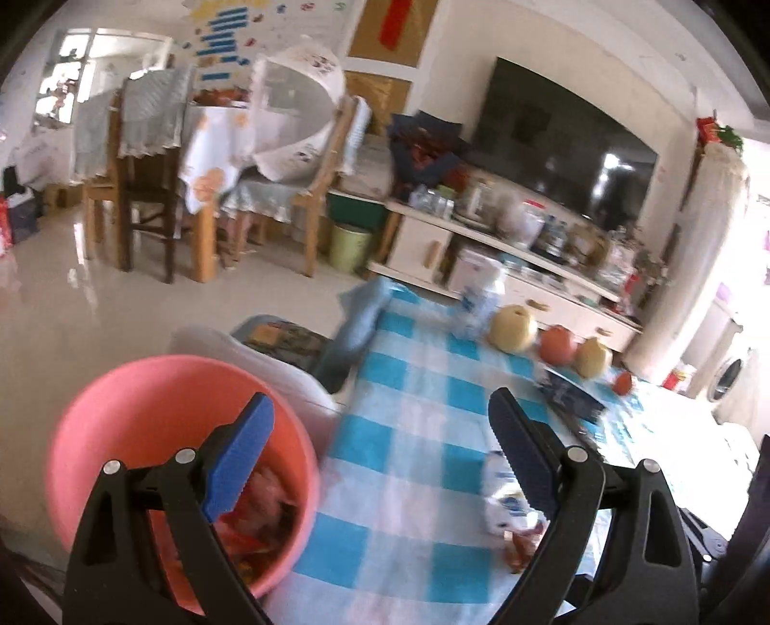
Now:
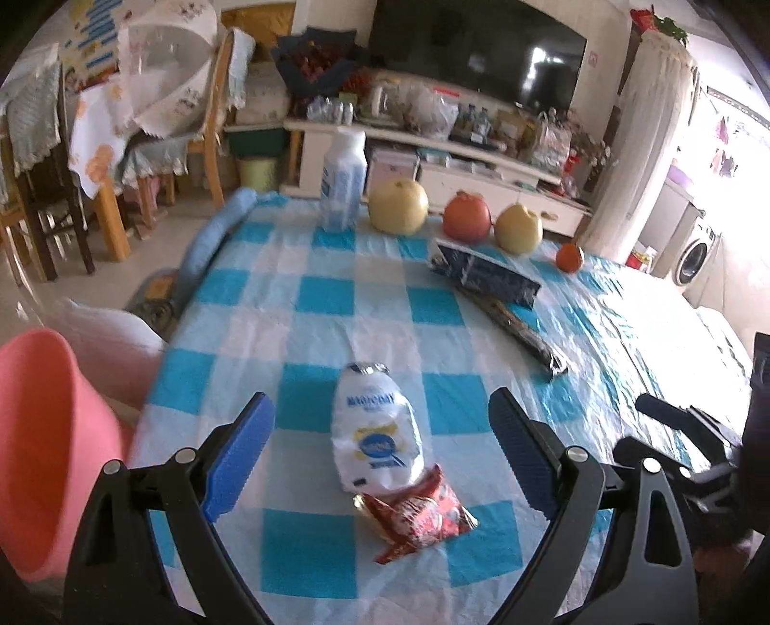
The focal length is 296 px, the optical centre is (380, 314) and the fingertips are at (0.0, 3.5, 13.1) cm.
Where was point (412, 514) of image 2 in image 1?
[535, 542]
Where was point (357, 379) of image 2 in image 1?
[501, 461]
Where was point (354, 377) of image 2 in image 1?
[499, 459]
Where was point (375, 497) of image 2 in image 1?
[516, 533]
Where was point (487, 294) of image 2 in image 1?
[569, 411]
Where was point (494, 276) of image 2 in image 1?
[578, 398]
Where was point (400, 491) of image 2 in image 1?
[526, 531]
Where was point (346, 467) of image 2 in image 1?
[494, 515]
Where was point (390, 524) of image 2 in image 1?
[523, 549]
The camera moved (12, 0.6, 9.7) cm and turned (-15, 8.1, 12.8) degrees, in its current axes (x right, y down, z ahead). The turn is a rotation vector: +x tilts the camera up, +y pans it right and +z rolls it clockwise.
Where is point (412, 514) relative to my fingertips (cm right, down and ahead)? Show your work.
Match in image 1: (535, 542)
Lens distortion: too large to triangulate
Estimated depth ≈ 12.7 cm
Right of the camera ≈ 1.7 cm
Down from the camera ≈ 10.4 cm
From the fingertips = (right, down, depth) − fingertips = (1.7, 10.4, 12.7) − (0.0, 3.5, 13.1) = (1.7, 6.9, -0.4) cm
Between the fingers? no
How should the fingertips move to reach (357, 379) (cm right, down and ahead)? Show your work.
Match in image 1: (501, 461)
Lens distortion: too large to triangulate
Estimated depth ≈ 19.7 cm
Right of the camera = (x − centre x) × depth ÷ focal length = (357 − 380) × 19.7 ÷ 296 = -1.5 cm
Down from the camera = (y − centre y) × depth ÷ focal length = (379 − 314) × 19.7 ÷ 296 = 4.3 cm
From the fingertips = (right, down, depth) − fingertips = (-1.5, 4.3, 19.7) − (0.0, 3.5, 13.1) = (-1.5, 0.8, 6.6) cm
Between the fingers? no
